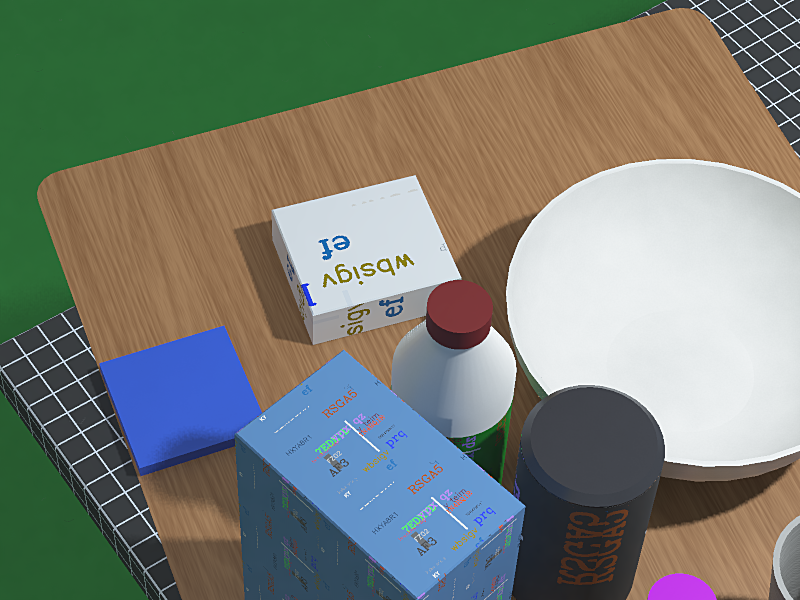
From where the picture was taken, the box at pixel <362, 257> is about 110 cm away.
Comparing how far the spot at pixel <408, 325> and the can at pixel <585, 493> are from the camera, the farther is the spot at pixel <408, 325>.
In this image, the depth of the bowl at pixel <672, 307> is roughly 112 cm.
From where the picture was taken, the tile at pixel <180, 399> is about 107 cm away.
